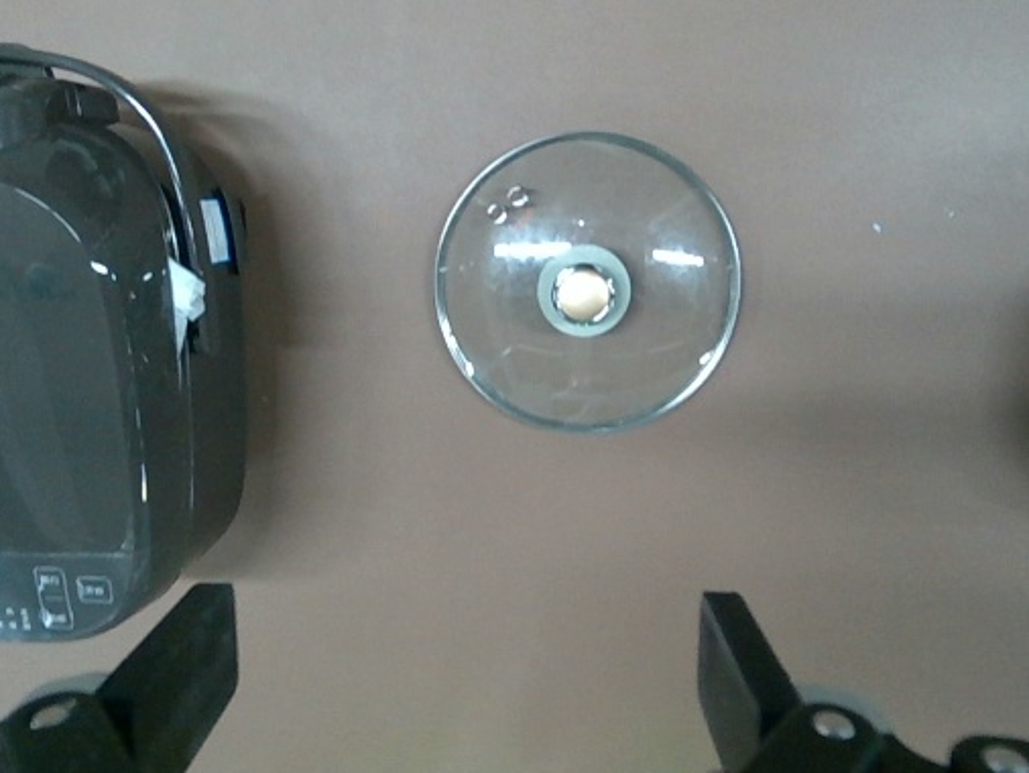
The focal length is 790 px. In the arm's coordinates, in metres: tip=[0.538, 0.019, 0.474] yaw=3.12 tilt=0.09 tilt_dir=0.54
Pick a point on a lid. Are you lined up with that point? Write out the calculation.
Lid: pixel (584, 279)
Where the gripper would land: (549, 333)
Gap right in the picture ≈ 0.028 m
Gap up in the picture ≈ 0.047 m
Picture right, in the arm's axes = (cos(yaw), sin(yaw)) = (cos(3.12), sin(3.12)) = (-1.000, 0.022)
Picture up, in the arm's axes = (-sin(yaw), cos(yaw)) = (-0.022, -1.000)
Move = gap right * picture right + gap up * picture up = 0.028 * (-1.000, 0.022) + 0.047 * (-0.022, -1.000) = (-0.029, -0.046) m
Target = tip + move = (0.538, 0.019) + (-0.029, -0.046) = (0.509, -0.027) m
Distance to move = sqrt((-0.029)^2 + (-0.046)^2) = 0.054 m
Lined up (within 0.02 m)? 0.054 >= 0.02, so no
